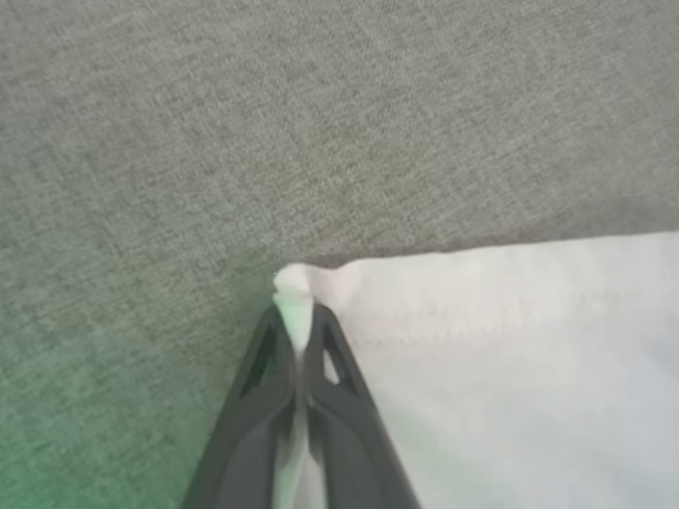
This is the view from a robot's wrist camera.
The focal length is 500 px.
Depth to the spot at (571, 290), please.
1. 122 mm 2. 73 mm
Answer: 1.
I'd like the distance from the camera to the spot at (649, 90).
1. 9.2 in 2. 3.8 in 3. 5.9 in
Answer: 3.
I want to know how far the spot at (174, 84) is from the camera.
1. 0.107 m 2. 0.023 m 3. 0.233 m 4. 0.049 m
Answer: 1.
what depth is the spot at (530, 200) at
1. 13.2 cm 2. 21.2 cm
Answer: 1.
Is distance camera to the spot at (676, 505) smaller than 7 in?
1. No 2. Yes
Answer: 2.
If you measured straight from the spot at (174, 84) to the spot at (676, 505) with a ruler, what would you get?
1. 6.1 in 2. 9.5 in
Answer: 1.
